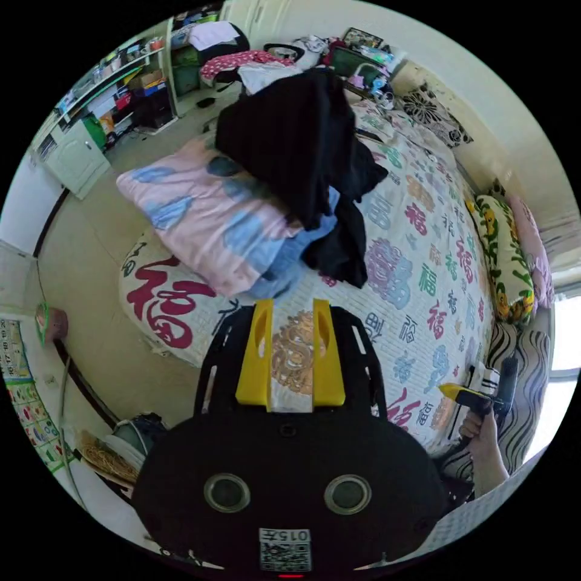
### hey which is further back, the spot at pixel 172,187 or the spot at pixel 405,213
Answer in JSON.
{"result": "spot at pixel 405,213"}

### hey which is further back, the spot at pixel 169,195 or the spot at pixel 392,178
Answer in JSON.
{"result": "spot at pixel 392,178"}

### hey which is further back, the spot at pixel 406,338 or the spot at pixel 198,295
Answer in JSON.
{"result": "spot at pixel 406,338"}

